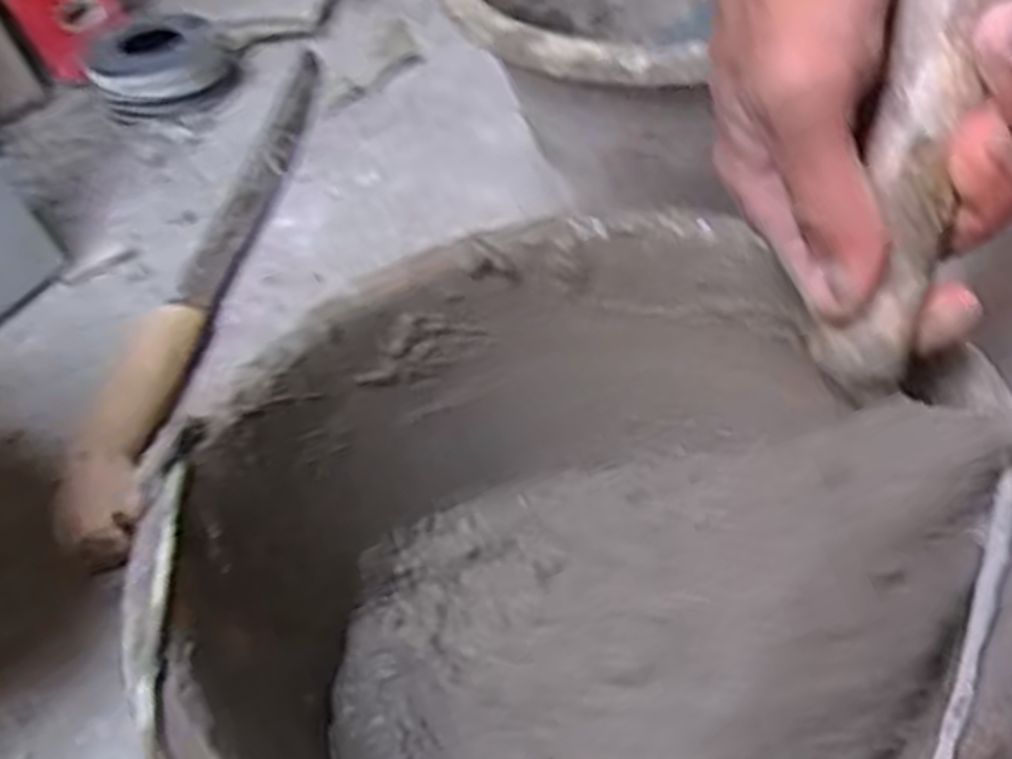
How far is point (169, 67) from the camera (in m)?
0.723
